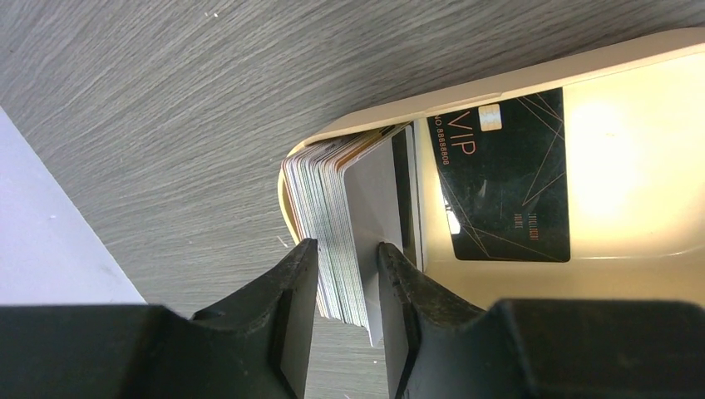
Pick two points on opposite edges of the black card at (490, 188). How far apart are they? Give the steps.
Physical size ≈ 5.3 cm
Opposite edges: (445, 198), (565, 174)
Size in pixels = √((565 - 445)² + (198 - 174)²) = 122 px
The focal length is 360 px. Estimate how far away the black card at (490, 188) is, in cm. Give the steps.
Distance from the camera = focal length · physical size / size in pixels = 360 · 5.3 / 122 = 15.6 cm
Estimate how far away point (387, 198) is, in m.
0.149
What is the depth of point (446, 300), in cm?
8.1
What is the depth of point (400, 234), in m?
0.163
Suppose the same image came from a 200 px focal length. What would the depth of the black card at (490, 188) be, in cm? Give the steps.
Distance from the camera = focal length · physical size / size in pixels = 200 · 5.3 / 122 = 8.7 cm
